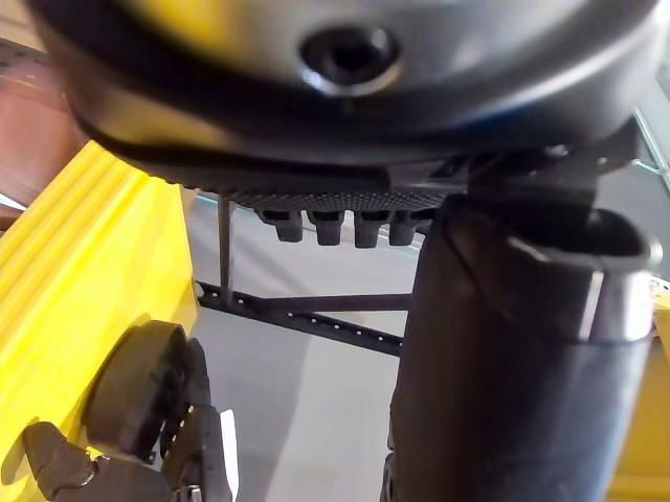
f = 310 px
Operator: As seen in the photo, which lies farther from the camera: pixel 76,271 or pixel 307,198?
Robot: pixel 76,271
Operator: which of pixel 449,365 and pixel 40,247 does the camera see from farther away
Robot: pixel 40,247
Operator: From the camera's viewpoint, is pixel 567,415 closer in than pixel 97,264?
Robot: yes
Operator: Tell me the distance from the camera to pixel 58,371.
Robot: about 21.8 centimeters
Operator: Using depth, how far is pixel 307,198 from pixel 58,371?
Robot: about 26.1 centimeters
Operator: What distance separates pixel 40,247 from pixel 97,264?
Robot: about 4.0 centimeters
